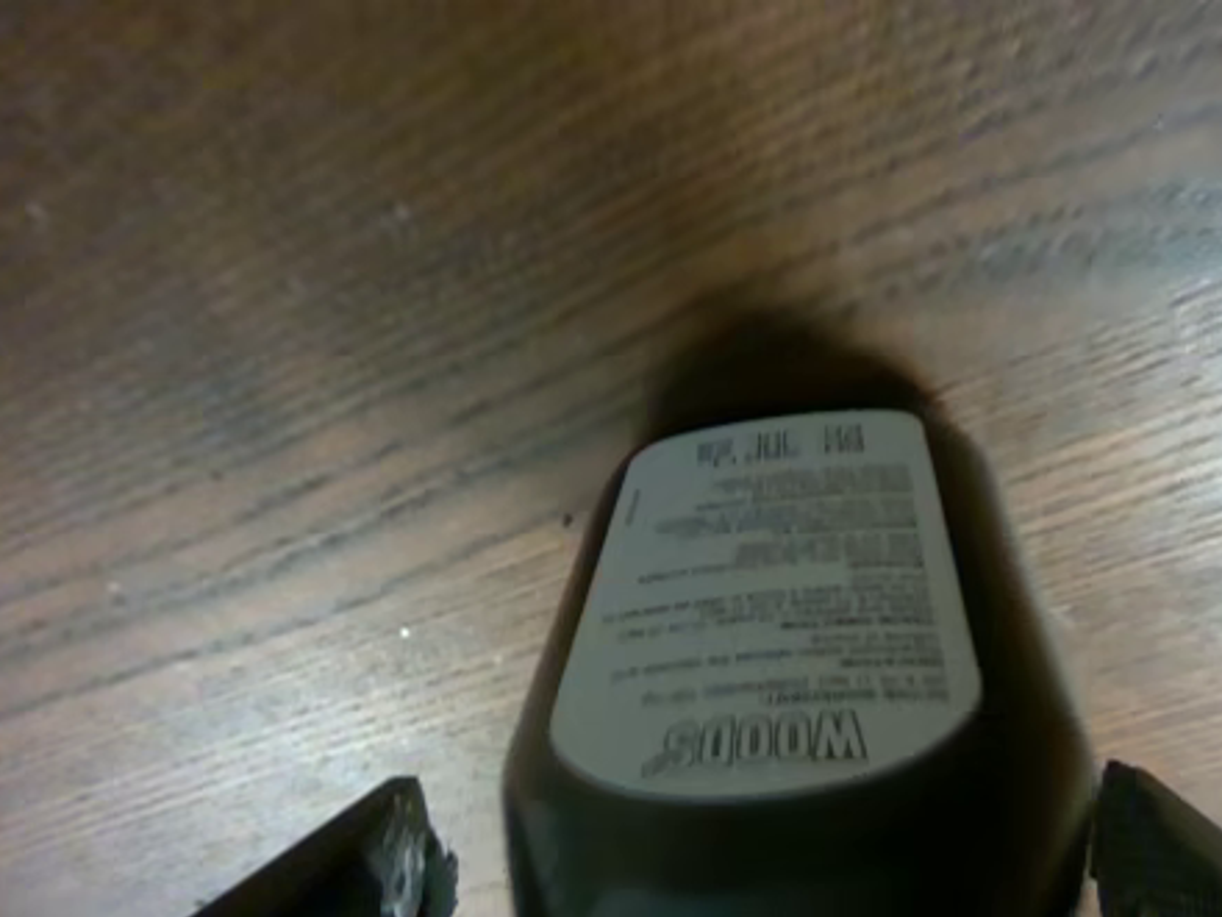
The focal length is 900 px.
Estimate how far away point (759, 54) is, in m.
0.097
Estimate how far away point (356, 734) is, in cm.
16.0
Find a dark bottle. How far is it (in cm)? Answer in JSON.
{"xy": [801, 779], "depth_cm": 6.9}
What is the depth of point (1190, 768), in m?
0.149
